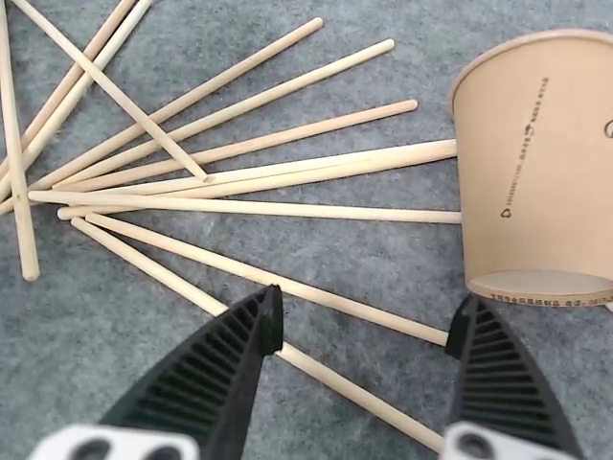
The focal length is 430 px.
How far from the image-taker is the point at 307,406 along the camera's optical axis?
15.7cm

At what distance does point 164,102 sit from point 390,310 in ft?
0.49

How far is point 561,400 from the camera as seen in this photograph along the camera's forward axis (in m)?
0.16

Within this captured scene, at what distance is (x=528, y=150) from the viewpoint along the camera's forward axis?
0.473ft

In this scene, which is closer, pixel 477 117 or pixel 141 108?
pixel 477 117

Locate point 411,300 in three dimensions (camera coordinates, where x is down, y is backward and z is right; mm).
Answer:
(30, -175, 44)

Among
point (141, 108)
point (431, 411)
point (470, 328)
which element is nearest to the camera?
point (470, 328)

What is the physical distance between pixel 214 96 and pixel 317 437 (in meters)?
0.17

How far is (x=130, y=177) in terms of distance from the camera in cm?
19.5

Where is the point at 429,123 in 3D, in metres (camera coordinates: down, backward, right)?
(-0.051, -0.217, 0.063)

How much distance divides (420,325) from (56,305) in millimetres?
142

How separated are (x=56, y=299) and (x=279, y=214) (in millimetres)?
95

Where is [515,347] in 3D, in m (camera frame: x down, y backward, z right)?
(0.029, -0.105, 0.051)

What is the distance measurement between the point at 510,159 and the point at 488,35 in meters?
0.13

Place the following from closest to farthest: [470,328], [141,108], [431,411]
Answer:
[470,328]
[431,411]
[141,108]

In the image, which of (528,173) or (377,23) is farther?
(377,23)

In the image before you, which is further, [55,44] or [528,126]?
[55,44]

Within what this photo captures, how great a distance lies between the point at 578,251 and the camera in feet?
0.42

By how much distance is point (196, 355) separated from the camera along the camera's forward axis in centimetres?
9.5

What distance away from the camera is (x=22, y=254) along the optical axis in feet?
0.56

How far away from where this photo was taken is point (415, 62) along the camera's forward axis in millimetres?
236

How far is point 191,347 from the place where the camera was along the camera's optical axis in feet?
0.32

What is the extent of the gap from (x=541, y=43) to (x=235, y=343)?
0.461 ft
